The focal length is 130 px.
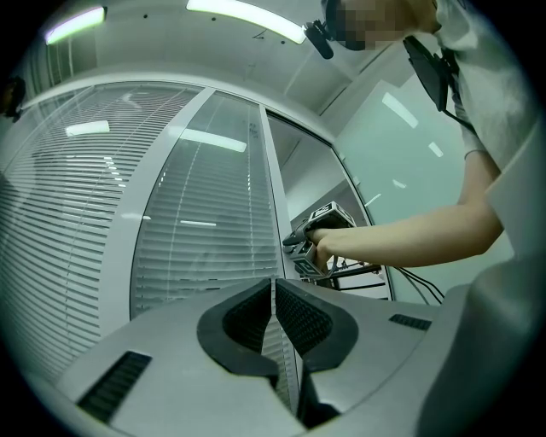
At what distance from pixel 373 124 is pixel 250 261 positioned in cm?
147.0

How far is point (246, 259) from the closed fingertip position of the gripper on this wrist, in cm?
25.7

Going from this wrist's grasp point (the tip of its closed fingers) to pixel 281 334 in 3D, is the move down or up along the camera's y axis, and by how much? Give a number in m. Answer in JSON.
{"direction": "down", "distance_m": 0.254}

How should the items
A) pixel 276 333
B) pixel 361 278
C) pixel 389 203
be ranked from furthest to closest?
1. pixel 361 278
2. pixel 389 203
3. pixel 276 333

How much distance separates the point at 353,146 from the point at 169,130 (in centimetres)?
142.6

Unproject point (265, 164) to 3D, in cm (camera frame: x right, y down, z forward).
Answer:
(-2.8, -24.0, 54.5)

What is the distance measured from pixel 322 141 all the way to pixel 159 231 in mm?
1562

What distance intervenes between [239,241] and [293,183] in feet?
8.55

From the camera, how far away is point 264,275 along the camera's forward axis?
34.9 centimetres

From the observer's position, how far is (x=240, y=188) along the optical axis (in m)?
0.44

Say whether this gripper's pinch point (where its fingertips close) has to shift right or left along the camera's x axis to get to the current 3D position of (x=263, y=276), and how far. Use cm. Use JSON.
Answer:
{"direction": "left", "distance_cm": 3.3}

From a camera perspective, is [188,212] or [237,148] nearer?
[188,212]

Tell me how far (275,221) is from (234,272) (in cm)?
21.1

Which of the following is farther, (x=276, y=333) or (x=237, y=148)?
(x=237, y=148)

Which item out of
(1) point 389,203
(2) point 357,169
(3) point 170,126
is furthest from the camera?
(2) point 357,169

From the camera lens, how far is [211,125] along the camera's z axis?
1.660 ft

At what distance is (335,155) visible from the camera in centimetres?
124.7

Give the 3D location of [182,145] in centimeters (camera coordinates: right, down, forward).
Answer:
(-33.3, -27.1, 38.4)

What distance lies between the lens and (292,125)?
41.93 inches

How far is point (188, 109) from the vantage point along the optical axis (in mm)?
468

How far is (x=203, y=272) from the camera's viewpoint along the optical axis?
0.28 m

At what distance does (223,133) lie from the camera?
20.42 inches

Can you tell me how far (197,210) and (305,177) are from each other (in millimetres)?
2415

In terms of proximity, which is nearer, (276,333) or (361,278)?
(276,333)

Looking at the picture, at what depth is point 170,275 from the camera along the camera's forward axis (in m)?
0.24

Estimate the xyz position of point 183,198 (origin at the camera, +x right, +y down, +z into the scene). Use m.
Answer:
(-0.253, -0.057, 0.325)

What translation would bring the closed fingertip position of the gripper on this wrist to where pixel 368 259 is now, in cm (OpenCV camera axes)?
(14.2, 1.1, 5.6)
